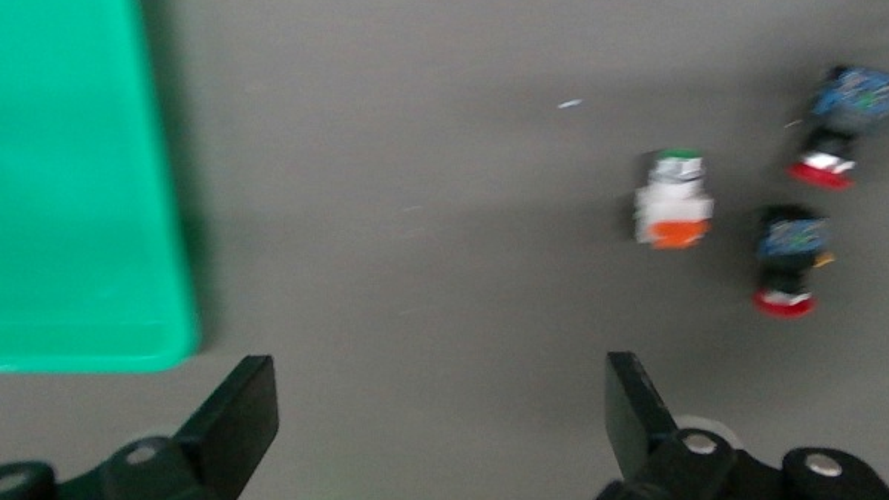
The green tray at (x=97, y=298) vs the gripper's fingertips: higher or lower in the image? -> higher
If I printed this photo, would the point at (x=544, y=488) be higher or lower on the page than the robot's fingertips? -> lower
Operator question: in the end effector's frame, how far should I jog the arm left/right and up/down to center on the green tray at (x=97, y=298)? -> 11.1 inches left, then 2.2 inches down
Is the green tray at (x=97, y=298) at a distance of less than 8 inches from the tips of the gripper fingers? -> no
